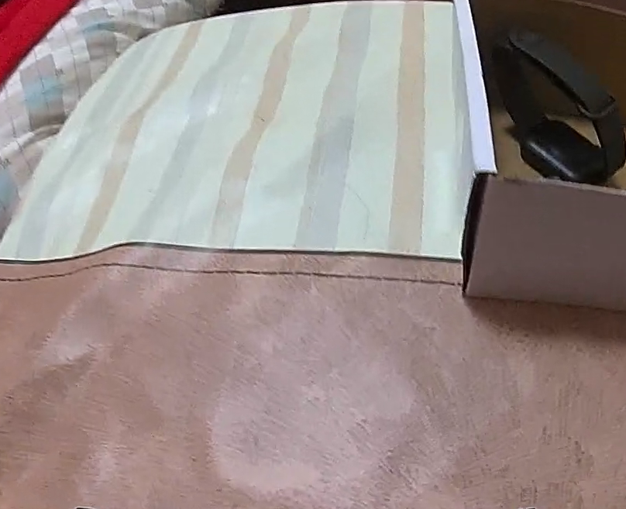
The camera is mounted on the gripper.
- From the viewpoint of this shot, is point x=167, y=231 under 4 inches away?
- Nope.
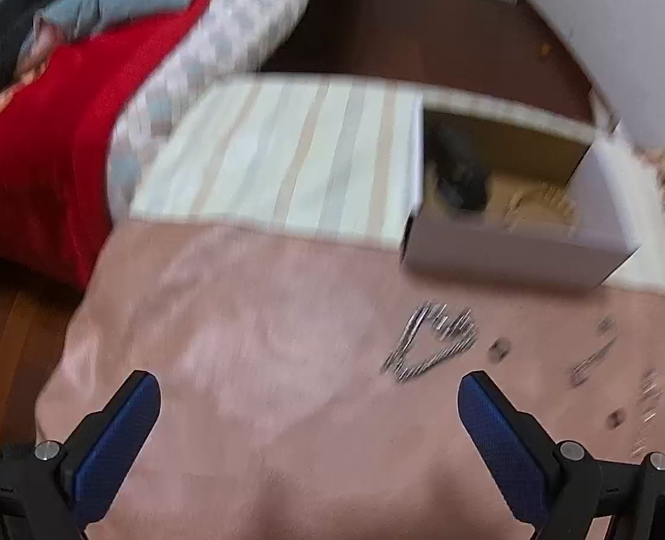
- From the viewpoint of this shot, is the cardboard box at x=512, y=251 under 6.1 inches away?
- Nope.
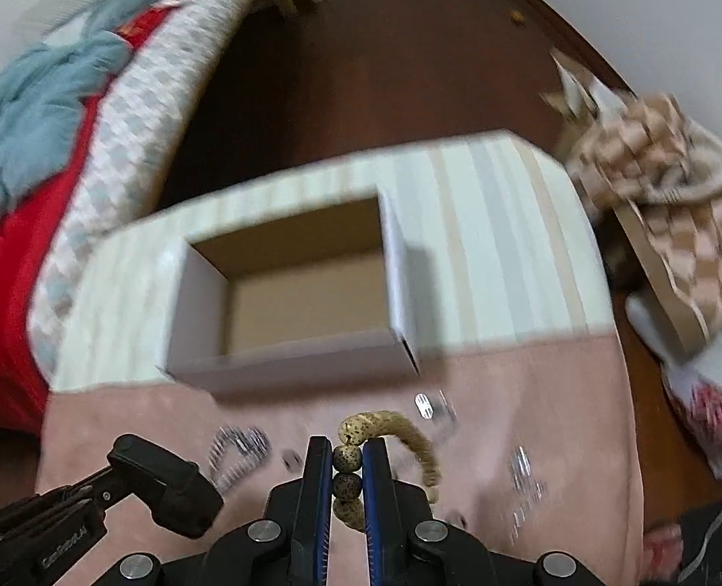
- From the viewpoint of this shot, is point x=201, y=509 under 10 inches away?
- Yep.
